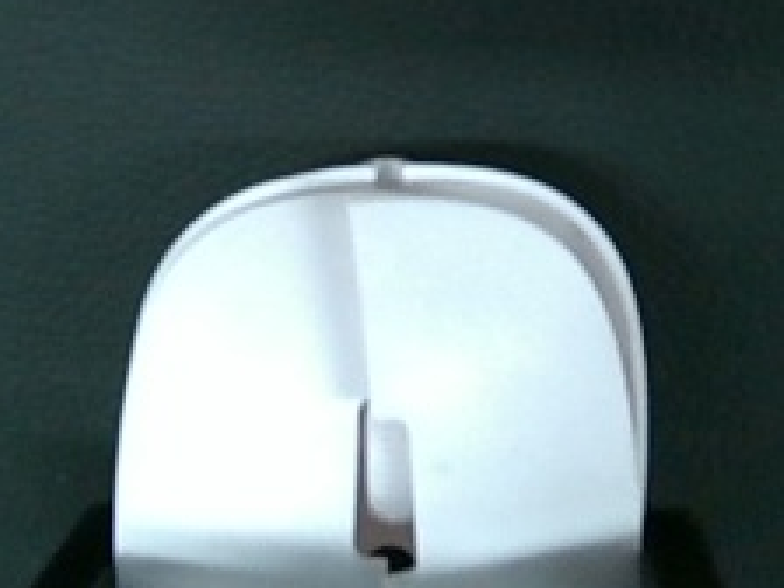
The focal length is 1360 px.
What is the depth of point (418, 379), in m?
0.145
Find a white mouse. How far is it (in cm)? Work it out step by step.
Position in the image: (379, 495)
Edge pixels: (117, 547), (638, 547)
Span in the image = 638 - 117 = 521 px
Physical span ≈ 5.6 cm
Distance from the camera = focal length · physical span / span in the image = 1360 · 5.6 / 521 = 14.6 cm
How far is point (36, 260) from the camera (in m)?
0.167
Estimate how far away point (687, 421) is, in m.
0.170
